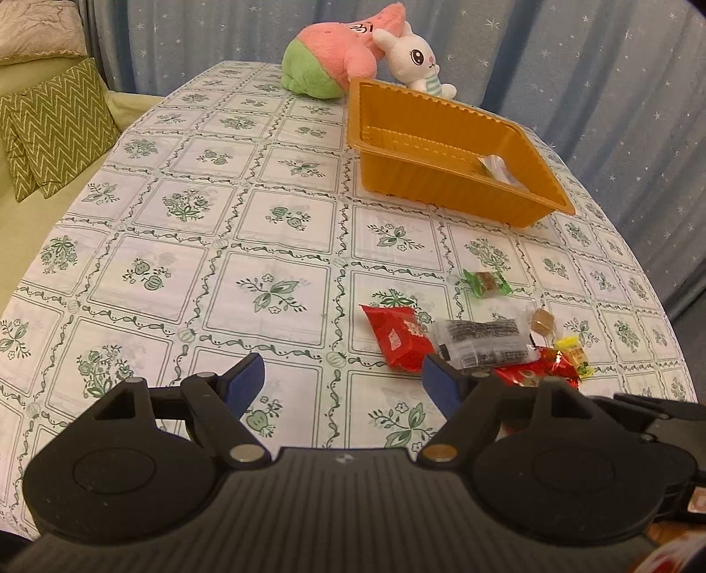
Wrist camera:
The distance between the lens and the floral-cloth table near (274,246) is 26.8 cm.
Going straight from the floral-cloth table near (274,246) to the red packet near (397,337) covers 12.9 cm.
Checking the spot at pixel (429,313) against the orange plastic tray near (441,176), the farther from the camera turns out to be the orange plastic tray near (441,176).
Compared with the spot at pixel (230,382), the spot at pixel (115,278) is farther from the lens by 11.2 cm.
Of the two, the red packet near (397,337) and the spot at pixel (488,429), the farther is the red packet near (397,337).
Comparing the spot at pixel (384,36) with the spot at pixel (108,173), the nearer to the camera is the spot at pixel (108,173).
The z-distance from the camera to the spot at pixel (90,318) is 18.9 cm.
Measured in 3D, the distance from the spot at pixel (115,278) to the orange plastic tray near (441,176) is 30.4 cm.
